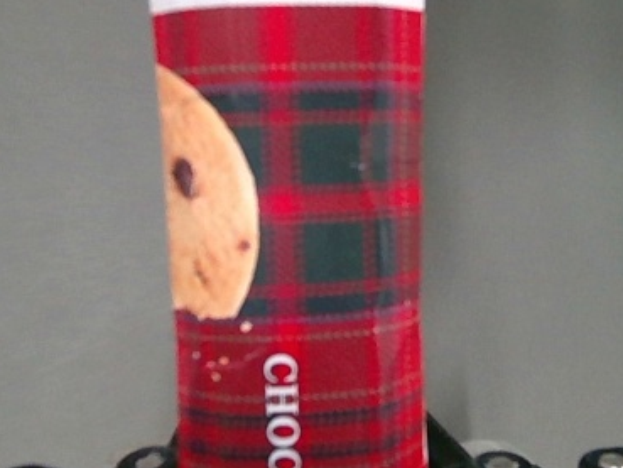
Could you estimate how far pixel (574,365) is from the camera in centimeters? No need to be exact. Don't use digits. Answer: Forty-two centimetres.
Where along the depth axis is the box at pixel (296,191), counting from the camera in centimeters? No need to be exact. Don't use digits. Answer: Nine centimetres.
which one is more distant pixel (223,408) or pixel (142,75) Answer: Pixel (142,75).
what's the real distance the box at pixel (296,191) to pixel (181,108)
I need it in centimeters. No need to be exact. Don't use digits. Answer: Two centimetres.
